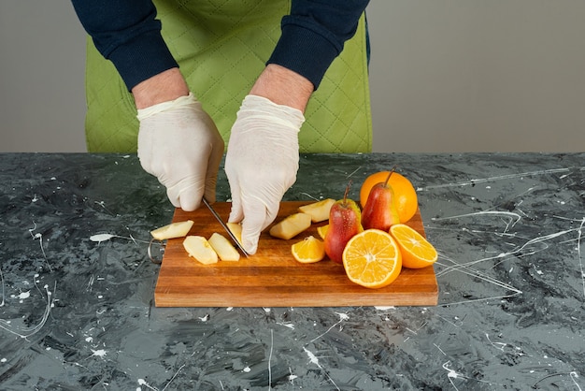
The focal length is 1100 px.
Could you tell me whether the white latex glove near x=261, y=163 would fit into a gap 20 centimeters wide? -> Yes.
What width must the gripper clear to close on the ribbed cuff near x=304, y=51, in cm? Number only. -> 7.5
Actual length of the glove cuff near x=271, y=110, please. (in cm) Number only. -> 8.4
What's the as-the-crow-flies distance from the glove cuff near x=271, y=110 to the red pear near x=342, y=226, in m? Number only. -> 0.183
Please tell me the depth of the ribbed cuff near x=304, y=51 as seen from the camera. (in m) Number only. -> 1.455
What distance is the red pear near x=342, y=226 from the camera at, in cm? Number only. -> 137.8
